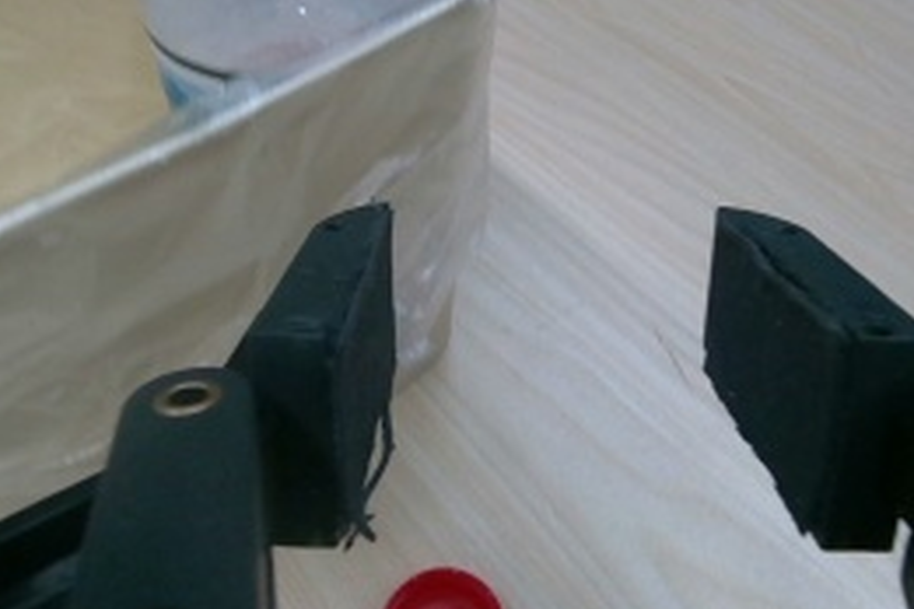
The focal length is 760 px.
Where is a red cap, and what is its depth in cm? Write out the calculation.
Location: (432, 589)
Opposite edges: (390, 600), (495, 600)
Apparent span = 495 - 390 = 105 px
Physical span ~ 2.7 cm
Depth = focal length * physical span / apparent span = 760 * 2.7 / 105 = 19.5 cm
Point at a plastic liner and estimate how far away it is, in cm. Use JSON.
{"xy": [26, 236], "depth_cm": 10.6}
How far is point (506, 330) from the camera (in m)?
0.264
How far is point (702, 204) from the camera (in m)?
0.304
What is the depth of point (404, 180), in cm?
15.9
